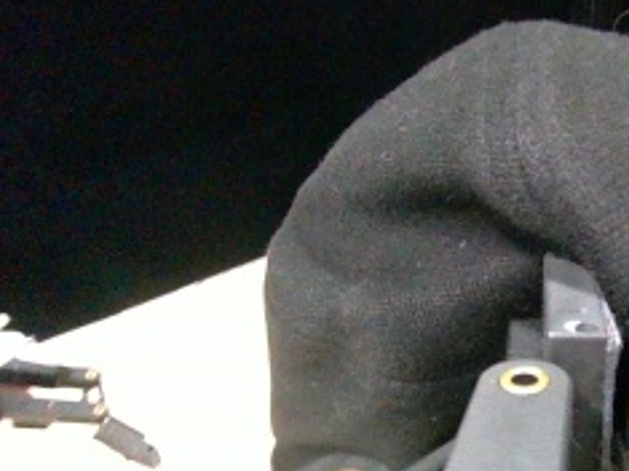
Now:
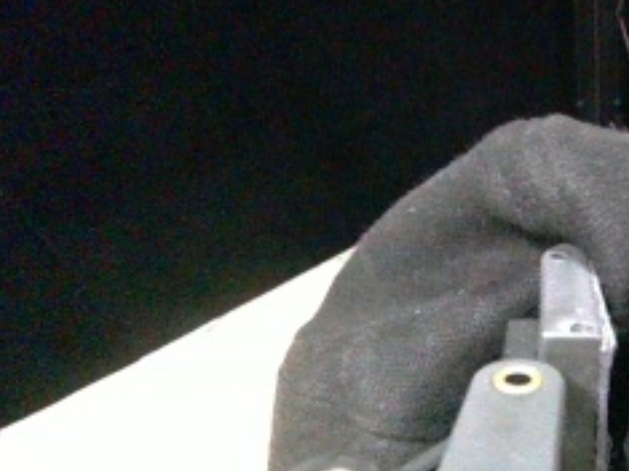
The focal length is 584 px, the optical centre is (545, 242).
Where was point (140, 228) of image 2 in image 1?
[138, 186]
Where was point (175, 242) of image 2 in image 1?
[169, 203]
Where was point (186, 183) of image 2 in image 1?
[187, 147]
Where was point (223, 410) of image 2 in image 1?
[240, 341]
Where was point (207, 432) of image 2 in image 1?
[225, 357]
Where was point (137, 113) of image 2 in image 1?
[152, 76]
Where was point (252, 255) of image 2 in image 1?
[240, 224]
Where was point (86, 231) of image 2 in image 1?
[86, 182]
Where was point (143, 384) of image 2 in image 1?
[165, 313]
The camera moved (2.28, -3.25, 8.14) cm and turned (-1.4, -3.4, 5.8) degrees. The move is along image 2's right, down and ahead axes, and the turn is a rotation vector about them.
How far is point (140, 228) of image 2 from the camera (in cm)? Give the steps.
In image 1: (138, 186)
Lens distortion: small
Corrected for the turn = (138, 186) rotated by (1.4, 3.4, -5.8) degrees = (183, 212)
Parallax in x = 183 - 140 = 43 px
Pixels from centre = 183 - 545 = -362 px
Depth = (focal length * move right - pixels from centre * move ahead) / parallax = (584 * 2.28 - (-362) * 8.14) / 43 = (1331.52 - (-2946.68)) / 43 = 4278.2 / 43 = 99.5 cm
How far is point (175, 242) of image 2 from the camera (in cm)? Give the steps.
In image 1: (169, 203)
Lens distortion: small
Corrected for the turn = (169, 203) rotated by (1.4, 3.4, -5.8) degrees = (213, 226)
Parallax in x = 213 - 175 = 38 px
Pixels from centre = 213 - 545 = -332 px
Depth = (focal length * move right - pixels from centre * move ahead) / parallax = (584 * 2.28 - (-332) * 8.14) / 38 = (1331.52 - (-2702.48)) / 38 = 4034 / 38 = 106.2 cm
